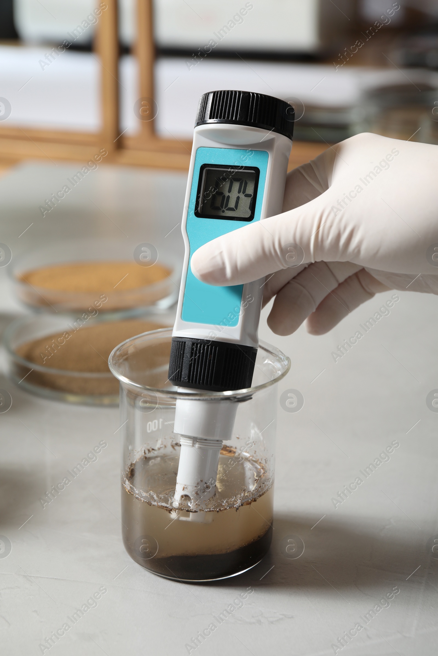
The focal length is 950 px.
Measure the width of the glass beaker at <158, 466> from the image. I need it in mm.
51 millimeters
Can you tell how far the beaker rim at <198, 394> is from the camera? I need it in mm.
290 millimeters
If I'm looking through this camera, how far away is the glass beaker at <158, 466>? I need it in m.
0.328 meters
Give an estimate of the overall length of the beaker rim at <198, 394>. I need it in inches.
2.2 inches
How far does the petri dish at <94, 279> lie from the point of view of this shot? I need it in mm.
557 millimeters
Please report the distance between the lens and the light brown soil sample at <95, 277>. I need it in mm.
562 millimeters
